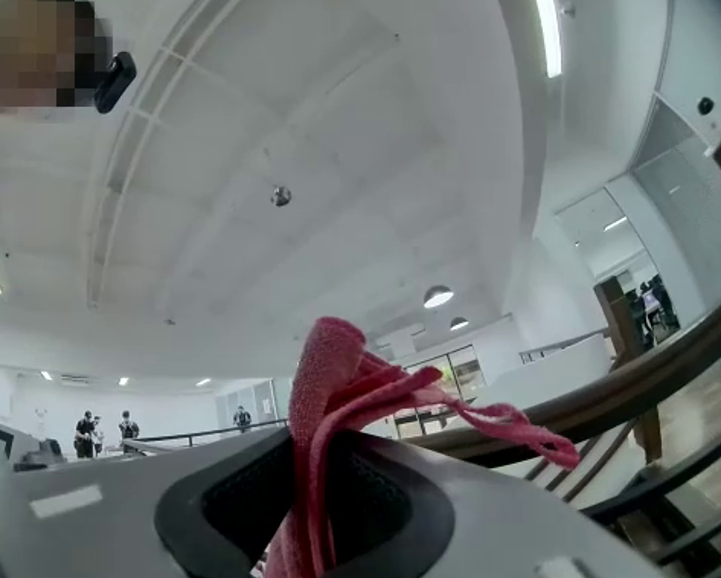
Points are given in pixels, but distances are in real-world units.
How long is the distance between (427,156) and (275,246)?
2340 mm

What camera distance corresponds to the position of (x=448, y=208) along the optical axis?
139.26 inches

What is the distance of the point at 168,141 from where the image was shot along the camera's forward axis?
1.490 m

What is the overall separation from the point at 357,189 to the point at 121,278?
12.006ft

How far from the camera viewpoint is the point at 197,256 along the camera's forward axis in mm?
2741

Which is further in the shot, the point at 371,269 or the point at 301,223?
the point at 371,269

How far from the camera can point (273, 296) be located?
13.807 ft

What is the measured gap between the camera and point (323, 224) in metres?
3.175

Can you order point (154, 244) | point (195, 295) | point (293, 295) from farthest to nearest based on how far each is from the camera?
1. point (293, 295)
2. point (195, 295)
3. point (154, 244)

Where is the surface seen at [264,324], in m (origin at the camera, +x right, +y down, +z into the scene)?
(-2.202, 0.786, 4.935)

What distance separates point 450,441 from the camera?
13.33 inches

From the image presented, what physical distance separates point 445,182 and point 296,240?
2240 mm

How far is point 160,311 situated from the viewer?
323.8cm

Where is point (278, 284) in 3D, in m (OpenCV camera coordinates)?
(-1.464, -0.104, 3.950)

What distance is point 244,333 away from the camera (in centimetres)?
450.7

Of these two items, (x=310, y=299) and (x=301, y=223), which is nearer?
(x=301, y=223)

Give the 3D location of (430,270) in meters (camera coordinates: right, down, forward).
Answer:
(1.499, -0.402, 4.981)

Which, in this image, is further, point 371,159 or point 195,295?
point 195,295

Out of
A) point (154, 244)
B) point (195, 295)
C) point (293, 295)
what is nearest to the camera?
point (154, 244)

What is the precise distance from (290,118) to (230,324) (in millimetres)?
3963

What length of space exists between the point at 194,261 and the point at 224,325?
1.876 metres

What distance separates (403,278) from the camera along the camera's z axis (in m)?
4.946

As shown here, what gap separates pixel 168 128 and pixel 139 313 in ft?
10.725
